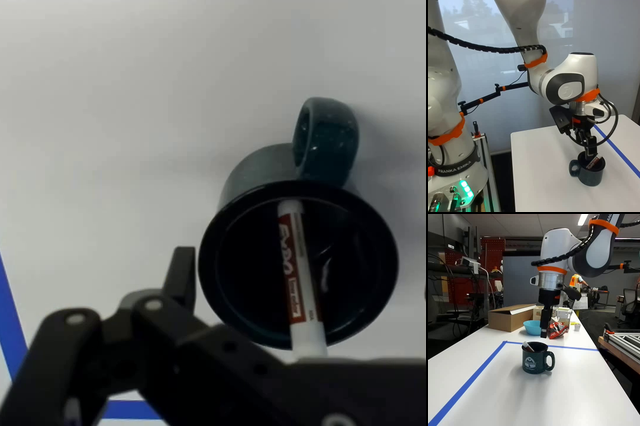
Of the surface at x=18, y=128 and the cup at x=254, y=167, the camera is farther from the surface at x=18, y=128.
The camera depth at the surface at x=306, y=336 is 222 mm.
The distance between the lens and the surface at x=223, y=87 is 281 mm.
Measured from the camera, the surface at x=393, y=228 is 308 mm away.
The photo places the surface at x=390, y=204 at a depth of 302 mm.
